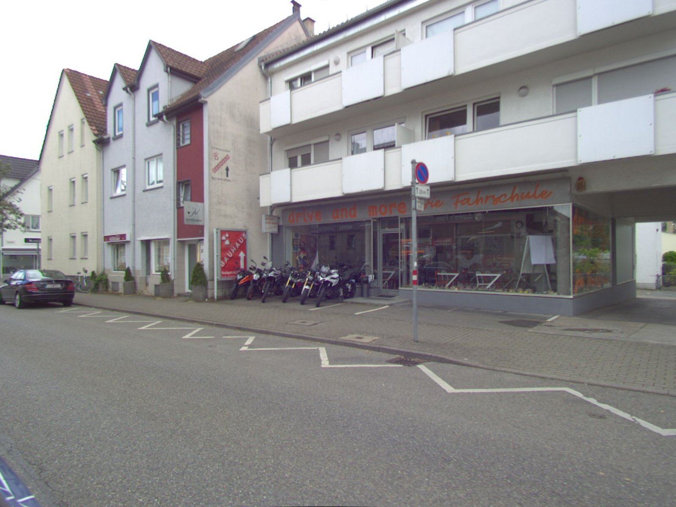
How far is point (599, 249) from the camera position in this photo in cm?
1468

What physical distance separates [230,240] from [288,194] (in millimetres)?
2783

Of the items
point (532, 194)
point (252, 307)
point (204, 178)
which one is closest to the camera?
point (532, 194)

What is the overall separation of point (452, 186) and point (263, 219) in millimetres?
7601

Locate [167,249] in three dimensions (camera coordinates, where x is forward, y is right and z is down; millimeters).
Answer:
(17672, -7235, -173)

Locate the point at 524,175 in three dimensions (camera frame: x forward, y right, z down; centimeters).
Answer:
(1075, 468, -192)

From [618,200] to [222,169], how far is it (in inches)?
548

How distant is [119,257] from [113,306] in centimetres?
601

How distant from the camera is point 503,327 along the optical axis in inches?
355

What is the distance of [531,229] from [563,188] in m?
6.02

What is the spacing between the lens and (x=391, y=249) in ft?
75.2

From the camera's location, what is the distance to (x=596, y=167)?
33.1 feet

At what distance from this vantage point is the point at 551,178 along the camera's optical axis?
10.6 metres

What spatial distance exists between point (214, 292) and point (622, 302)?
1458 centimetres

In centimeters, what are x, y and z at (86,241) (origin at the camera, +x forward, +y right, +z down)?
(2234, -1357, -65)

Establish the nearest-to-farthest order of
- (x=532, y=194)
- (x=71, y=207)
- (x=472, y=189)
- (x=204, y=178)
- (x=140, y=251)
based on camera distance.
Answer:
1. (x=532, y=194)
2. (x=472, y=189)
3. (x=204, y=178)
4. (x=140, y=251)
5. (x=71, y=207)

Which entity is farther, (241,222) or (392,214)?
(241,222)

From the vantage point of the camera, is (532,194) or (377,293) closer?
(532,194)

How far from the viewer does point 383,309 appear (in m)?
12.0

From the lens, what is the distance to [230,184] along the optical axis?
631 inches

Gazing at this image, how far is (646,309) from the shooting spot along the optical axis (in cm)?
1254

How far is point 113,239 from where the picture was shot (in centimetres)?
1996

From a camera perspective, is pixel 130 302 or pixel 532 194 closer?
pixel 532 194
